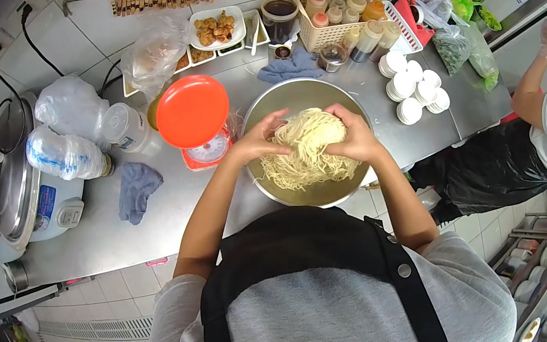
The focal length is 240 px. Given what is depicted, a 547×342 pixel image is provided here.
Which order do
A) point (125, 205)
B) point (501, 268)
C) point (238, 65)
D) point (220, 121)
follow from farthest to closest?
point (501, 268) > point (238, 65) > point (125, 205) > point (220, 121)

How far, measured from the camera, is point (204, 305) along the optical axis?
8.67 inches

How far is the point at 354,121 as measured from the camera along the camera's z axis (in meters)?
0.388

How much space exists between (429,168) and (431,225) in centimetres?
100.7

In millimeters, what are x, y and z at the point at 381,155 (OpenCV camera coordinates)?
(185, -26, 378)

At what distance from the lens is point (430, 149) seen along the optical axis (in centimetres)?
64.2

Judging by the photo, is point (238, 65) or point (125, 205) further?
point (238, 65)

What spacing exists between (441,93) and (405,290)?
657 mm

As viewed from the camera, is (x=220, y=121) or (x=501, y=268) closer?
(x=220, y=121)

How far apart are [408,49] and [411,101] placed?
252mm

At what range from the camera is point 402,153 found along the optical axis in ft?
2.092

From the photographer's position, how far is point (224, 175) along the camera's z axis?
0.420m

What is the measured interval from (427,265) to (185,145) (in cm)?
48.5

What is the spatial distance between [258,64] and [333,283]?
0.623 m

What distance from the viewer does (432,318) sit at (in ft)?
0.477

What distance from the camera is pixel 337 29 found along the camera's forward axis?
1.796 ft

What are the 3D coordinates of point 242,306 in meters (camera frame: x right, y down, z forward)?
(-0.033, 0.130, 0.200)

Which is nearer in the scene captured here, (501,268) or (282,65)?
(282,65)

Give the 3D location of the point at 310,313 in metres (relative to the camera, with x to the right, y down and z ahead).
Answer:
(0.028, 0.124, 0.177)

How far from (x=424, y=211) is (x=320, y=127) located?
9.47 inches

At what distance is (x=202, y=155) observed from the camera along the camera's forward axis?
0.582 m

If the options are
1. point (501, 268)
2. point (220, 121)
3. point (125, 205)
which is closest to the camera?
point (220, 121)

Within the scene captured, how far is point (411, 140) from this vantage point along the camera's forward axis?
63.7 cm
